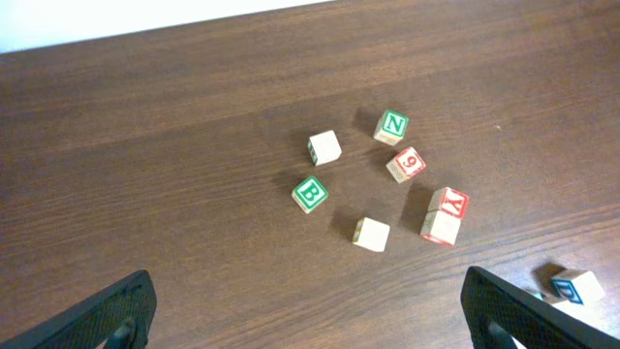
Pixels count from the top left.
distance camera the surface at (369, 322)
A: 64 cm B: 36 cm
B
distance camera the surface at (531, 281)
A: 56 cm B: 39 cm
B
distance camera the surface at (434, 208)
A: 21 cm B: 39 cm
B
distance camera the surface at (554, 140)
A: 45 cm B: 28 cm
A
